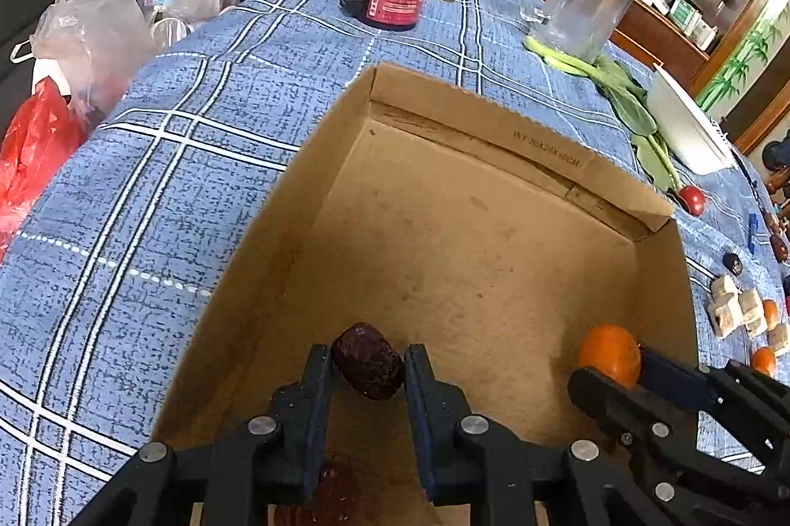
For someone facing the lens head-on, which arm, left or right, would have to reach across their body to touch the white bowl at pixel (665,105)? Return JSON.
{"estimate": "right"}
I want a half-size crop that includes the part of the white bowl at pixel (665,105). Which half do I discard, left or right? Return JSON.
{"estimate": "left"}
